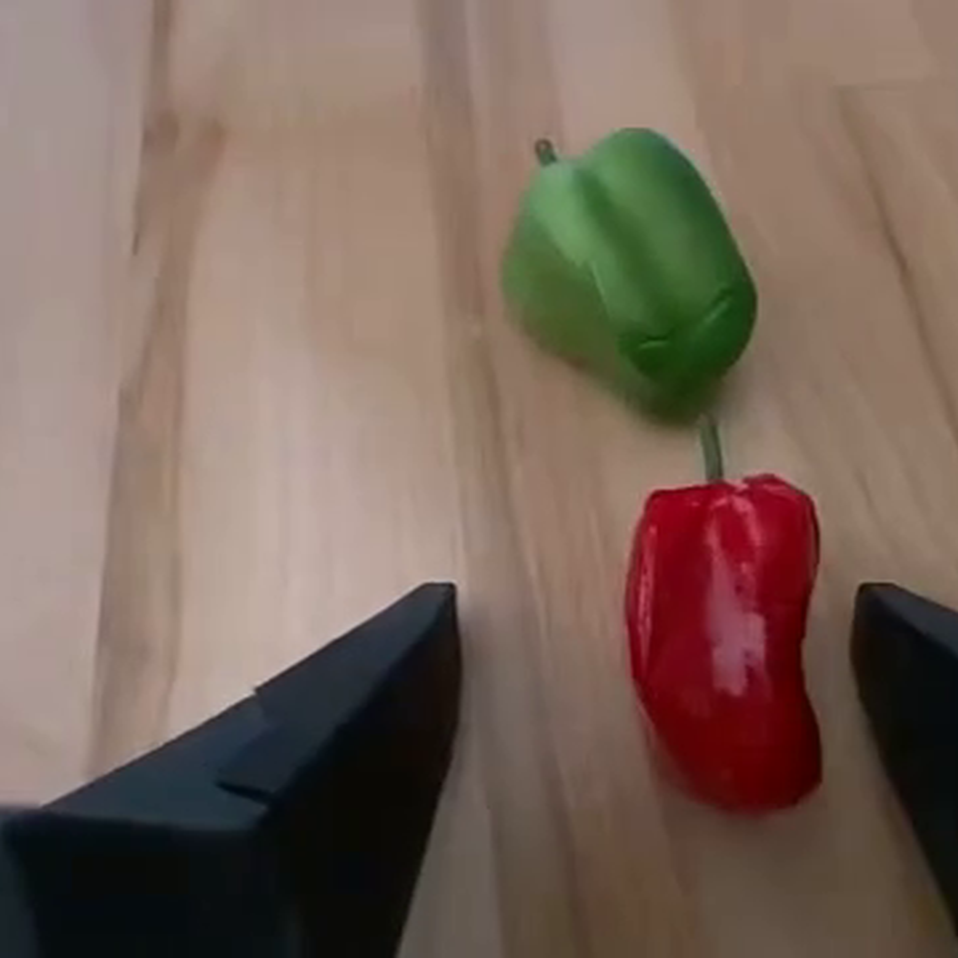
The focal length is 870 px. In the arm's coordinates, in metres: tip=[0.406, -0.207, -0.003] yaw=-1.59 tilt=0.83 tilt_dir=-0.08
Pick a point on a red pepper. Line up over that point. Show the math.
Red pepper: pixel (727, 533)
Where the gripper would land: (659, 639)
Gap right in the image ≈ 0.004 m
Gap up in the image ≈ 0.004 m
Image right, in the arm's axes = (cos(yaw), sin(yaw)) = (cos(-1.59), sin(-1.59)) = (-0.019, -1.000)
Image up, in the arm's axes = (-sin(yaw), cos(yaw)) = (1.000, -0.019)
Move = gap right × image right + gap up × image up = 0.004 × (-0.019, -1.000) + 0.004 × (1.000, -0.019) = (0.004, -0.004) m
Goal = tip + move = (0.406, -0.207) + (0.004, -0.004) = (0.410, -0.211) m
Distance to move = √(0.004² + (-0.004)²) = 0.006 m
Lined up already (within 0.02 m)? 0.006 < 0.02, so yes
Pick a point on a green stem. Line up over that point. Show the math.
Green stem: pixel (711, 427)
Where the gripper would land: (659, 639)
Gap right in the image ≈ 0.008 m
Gap up in the image ≈ 0.031 m
Image right, in the arm's axes = (cos(yaw), sin(yaw)) = (cos(-1.59), sin(-1.59)) = (-0.019, -1.000)
Image up, in the arm's axes = (-sin(yaw), cos(yaw)) = (1.000, -0.019)
Move = gap right × image right + gap up × image up = 0.008 × (-0.019, -1.000) + 0.031 × (1.000, -0.019) = (0.031, -0.009) m
Goal = tip + move = (0.406, -0.207) + (0.031, -0.009) = (0.437, -0.216) m
Distance to move = √(0.031² + (-0.009)²) = 0.032 m
Lined up already (within 0.02 m)? 0.032 ≥ 0.02, so no
